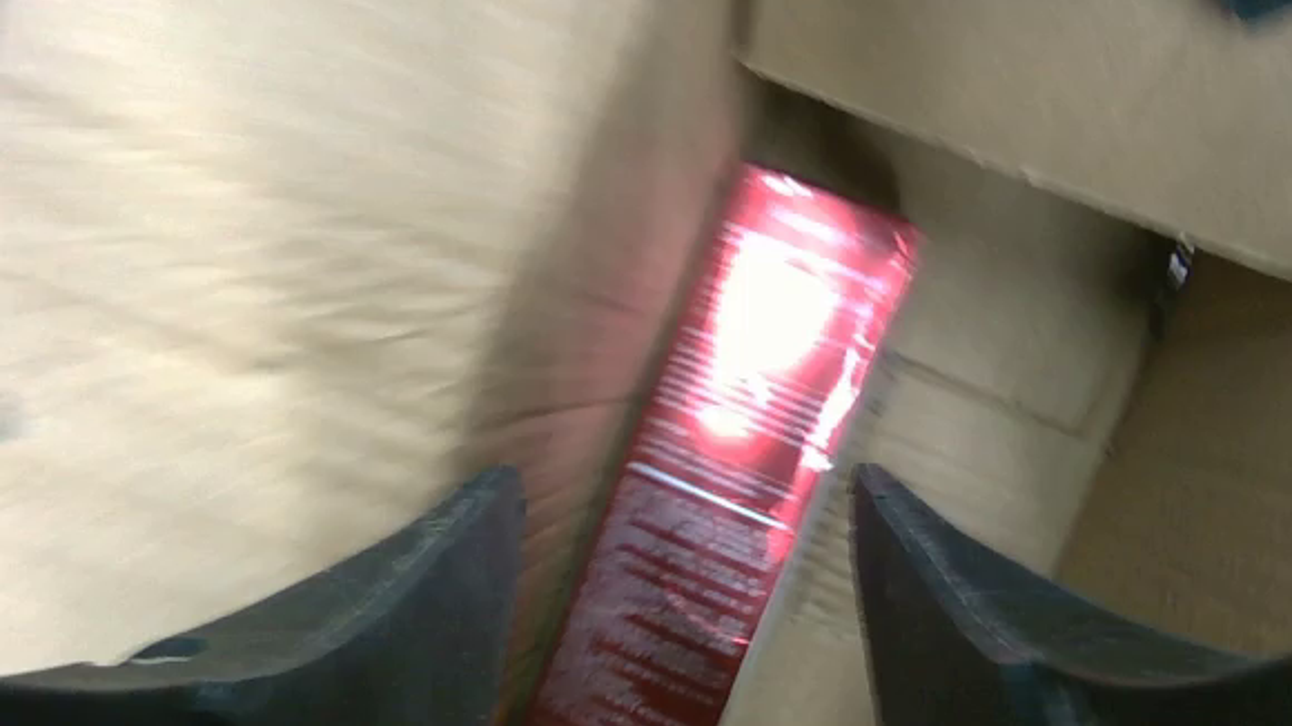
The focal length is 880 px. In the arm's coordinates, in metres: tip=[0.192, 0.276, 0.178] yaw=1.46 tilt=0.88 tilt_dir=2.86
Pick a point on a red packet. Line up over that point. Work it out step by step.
Red packet: at (798, 292)
Spot straight below the gripper: (624, 437)
Gap right in the image ≈ 0.048 m
Gap up in the image ≈ 0.040 m
Image right, in the arm's axes = (cos(yaw), sin(yaw)) = (cos(1.46), sin(1.46)) = (0.111, 0.994)
Image up, in the arm's axes = (-sin(yaw), cos(yaw)) = (-0.994, 0.111)
Move = gap right × image right + gap up × image up = 0.048 × (0.111, 0.994) + 0.040 × (-0.994, 0.111) = (-0.034, 0.052) m
Goal = tip + move = (0.192, 0.276) + (-0.034, 0.052) = (0.158, 0.328) m
Distance to move = √((-0.034)² + 0.052²) = 0.062 m
Lined up before the move (within 0.02 m)? 0.062 ≥ 0.02, so no
